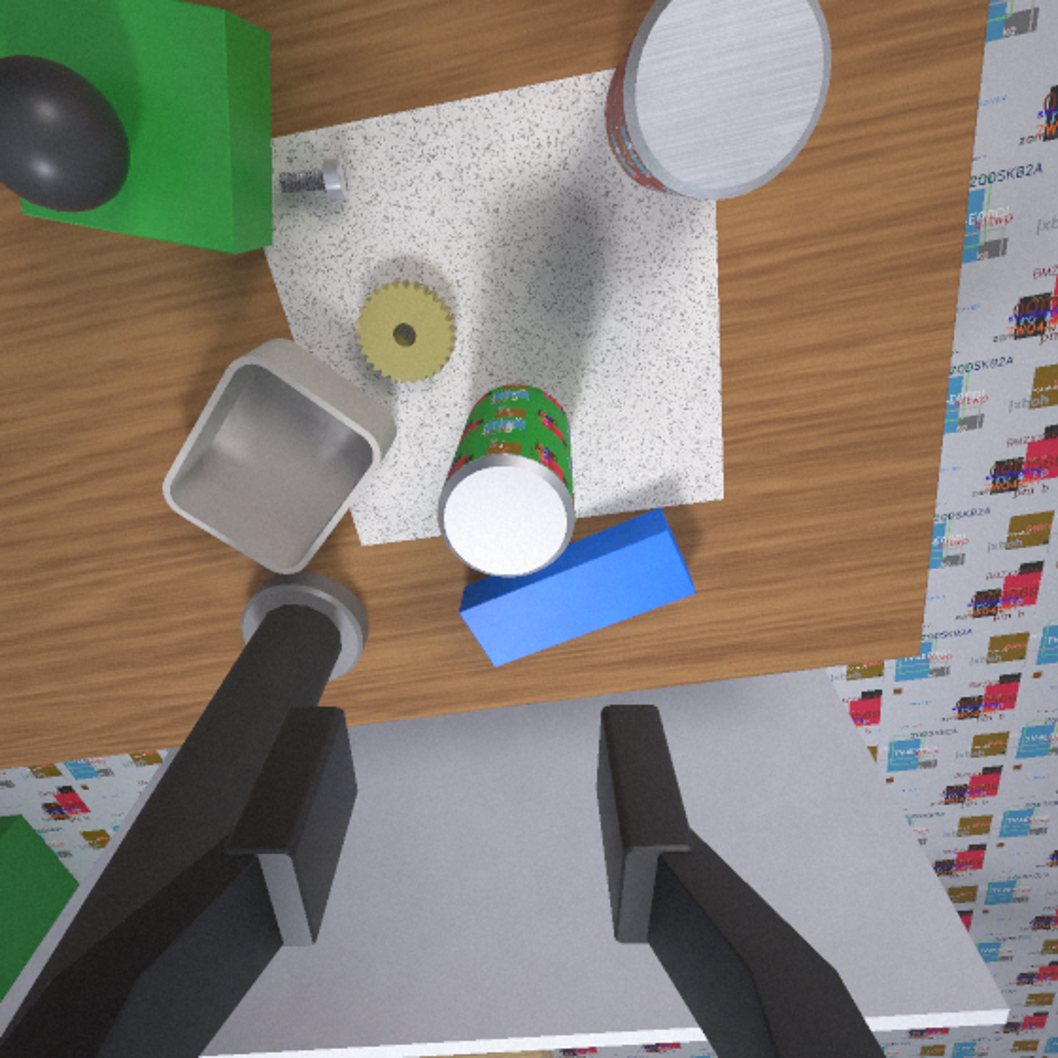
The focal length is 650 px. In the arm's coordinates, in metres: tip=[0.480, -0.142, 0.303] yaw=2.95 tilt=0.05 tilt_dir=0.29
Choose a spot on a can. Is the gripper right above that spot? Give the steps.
Can: pixel (511, 484)
Spot straight below the gripper: (529, 364)
Gap right in the picture ≈ -0.004 m
Gap up in the picture ≈ -0.023 m
Picture right, in the arm's axes = (cos(yaw), sin(yaw)) = (cos(2.95), sin(2.95)) = (-0.982, 0.190)
Picture up, in the arm's axes = (-sin(yaw), cos(yaw)) = (-0.190, -0.982)
Move = gap right × picture right + gap up × picture up = -0.004 × (-0.982, 0.190) + (-0.023) × (-0.190, -0.982) = (0.008, 0.022) m
Target = tip + move = (0.480, -0.142) + (0.008, 0.022) = (0.488, -0.120) m
Length of the move = √(0.008² + 0.022²) = 0.023 m
Lined up (within 0.02 m)? 0.023 ≥ 0.02, so no
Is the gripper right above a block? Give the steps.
Block: pixel (579, 590)
Spot straight below the gripper: (529, 364)
Gap right in the picture ≈ 0.034 m
Gap up in the picture ≈ -0.142 m
Picture right, in the arm's axes = (cos(yaw), sin(yaw)) = (cos(2.95), sin(2.95)) = (-0.982, 0.190)
Picture up, in the arm's axes = (-sin(yaw), cos(yaw)) = (-0.190, -0.982)
Move = gap right × picture right + gap up × picture up = 0.034 × (-0.982, 0.190) + (-0.142) × (-0.190, -0.982) = (-0.006, 0.146) m
Target = tip + move = (0.480, -0.142) + (-0.006, 0.146) = (0.474, 0.004) m
Length of the move = √((-0.006)² + 0.146²) = 0.146 m
Lined up (within 0.02 m)? 0.146 ≥ 0.02, so no
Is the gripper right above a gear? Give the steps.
Gear: pixel (388, 339)
Spot straight below the gripper: (529, 364)
Gap right in the picture ≈ -0.080 m
Gap up in the picture ≈ 0.018 m
Picture right, in the arm's axes = (cos(yaw), sin(yaw)) = (cos(2.95), sin(2.95)) = (-0.982, 0.190)
Picture up, in the arm's axes = (-sin(yaw), cos(yaw)) = (-0.190, -0.982)
Move = gap right × picture right + gap up × picture up = -0.080 × (-0.982, 0.190) + 0.018 × (-0.190, -0.982) = (0.075, -0.033) m
Target = tip + move = (0.480, -0.142) + (0.075, -0.033) = (0.555, -0.175) m
Length of the move = √(0.075² + (-0.033)²) = 0.082 m
Lined up (within 0.02 m)? 0.082 ≥ 0.02, so no
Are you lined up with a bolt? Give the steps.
Bolt: pixel (320, 180)
Spot straight below the gripper: (529, 364)
Gap right in the picture ≈ -0.108 m
Gap up in the picture ≈ 0.098 m
Picture right, in the arm's axes = (cos(yaw), sin(yaw)) = (cos(2.95), sin(2.95)) = (-0.982, 0.190)
Picture up, in the arm's axes = (-sin(yaw), cos(yaw)) = (-0.190, -0.982)
Move = gap right × picture right + gap up × picture up = -0.108 × (-0.982, 0.190) + 0.098 × (-0.190, -0.982) = (0.087, -0.117) m
Target = tip + move = (0.480, -0.142) + (0.087, -0.117) = (0.567, -0.259) m
Length of the move = √(0.087² + (-0.117)²) = 0.146 m
Lined up (within 0.02 m)? 0.146 ≥ 0.02, so no
